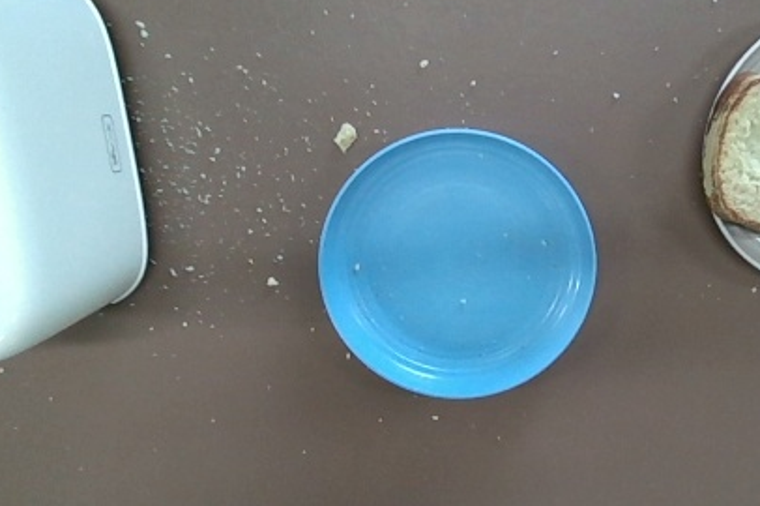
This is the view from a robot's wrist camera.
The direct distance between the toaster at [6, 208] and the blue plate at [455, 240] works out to 11.0 inches.
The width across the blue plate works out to 7.8 inches.
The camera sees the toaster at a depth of 14.5 inches.
